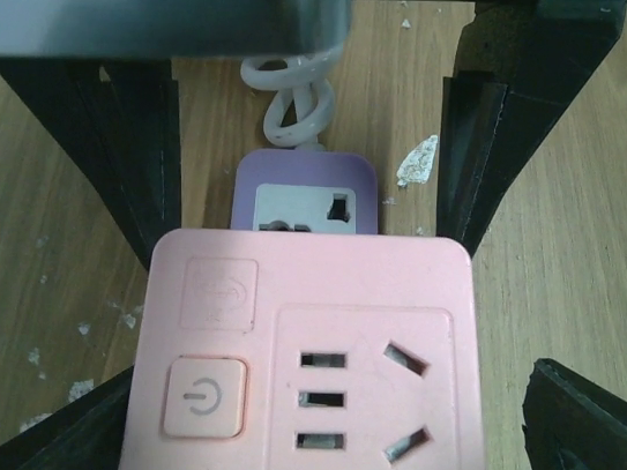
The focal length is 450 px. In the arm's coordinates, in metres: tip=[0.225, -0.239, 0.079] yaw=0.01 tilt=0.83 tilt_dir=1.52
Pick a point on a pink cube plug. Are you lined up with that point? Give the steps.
Pink cube plug: at (308, 374)
Going straight down, the gripper lands at: (344, 391)
Offset right in the picture ≈ -0.008 m
Offset up in the picture ≈ 0.002 m
Picture right, in the arm's axes = (cos(yaw), sin(yaw)) = (cos(0.01), sin(0.01)) = (1.000, 0.010)
Picture up, in the arm's axes = (-sin(yaw), cos(yaw)) = (-0.010, 1.000)
Move = offset right * picture right + offset up * picture up = -0.008 * (1.000, 0.010) + 0.002 * (-0.010, 1.000) = (-0.008, 0.002) m
Target = tip + move = (0.225, -0.239) + (-0.008, 0.002) = (0.217, -0.237) m
Distance to move = sqrt((-0.008)^2 + 0.002^2) = 0.008 m
Lined up (within 0.02 m)? 0.008 < 0.02, so yes
